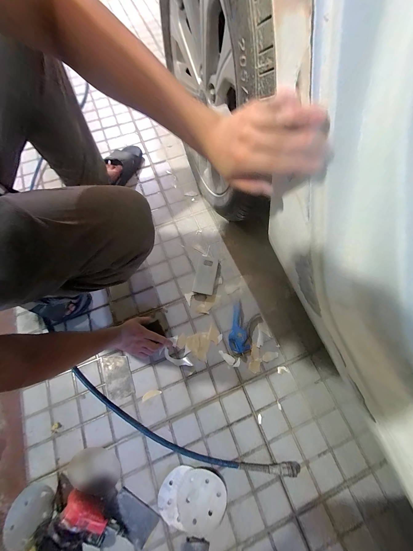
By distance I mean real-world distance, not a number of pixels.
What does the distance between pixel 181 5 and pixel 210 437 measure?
1.006 meters

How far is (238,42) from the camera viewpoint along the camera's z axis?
270mm

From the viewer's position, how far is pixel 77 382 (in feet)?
1.808

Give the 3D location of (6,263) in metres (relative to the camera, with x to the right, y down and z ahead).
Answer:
(-0.291, -0.017, 0.281)

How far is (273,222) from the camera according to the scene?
35.6 cm

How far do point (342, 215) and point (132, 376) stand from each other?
0.620 m

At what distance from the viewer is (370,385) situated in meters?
0.306

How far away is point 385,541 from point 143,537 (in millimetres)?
553

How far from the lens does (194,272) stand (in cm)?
66.2

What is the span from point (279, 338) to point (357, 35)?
23.10 inches

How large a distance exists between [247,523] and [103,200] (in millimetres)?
765

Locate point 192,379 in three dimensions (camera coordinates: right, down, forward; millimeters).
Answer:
(-39, 296, 551)

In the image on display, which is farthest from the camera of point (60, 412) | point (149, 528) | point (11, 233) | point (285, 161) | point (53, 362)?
point (60, 412)

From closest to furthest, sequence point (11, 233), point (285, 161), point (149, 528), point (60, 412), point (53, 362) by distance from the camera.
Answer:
point (285, 161) < point (11, 233) < point (53, 362) < point (149, 528) < point (60, 412)

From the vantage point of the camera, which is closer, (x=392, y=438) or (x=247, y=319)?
(x=392, y=438)

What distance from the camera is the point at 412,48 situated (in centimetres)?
15.0

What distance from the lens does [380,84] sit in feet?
0.539

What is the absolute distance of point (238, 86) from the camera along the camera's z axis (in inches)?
12.07

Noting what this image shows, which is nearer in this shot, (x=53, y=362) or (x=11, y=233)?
(x=11, y=233)

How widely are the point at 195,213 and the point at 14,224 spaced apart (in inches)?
21.67

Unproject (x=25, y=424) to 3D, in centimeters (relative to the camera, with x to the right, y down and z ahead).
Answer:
(-50.2, 41.2, 53.3)

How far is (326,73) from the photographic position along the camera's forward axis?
16.8 centimetres

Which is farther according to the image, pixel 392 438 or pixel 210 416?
pixel 210 416
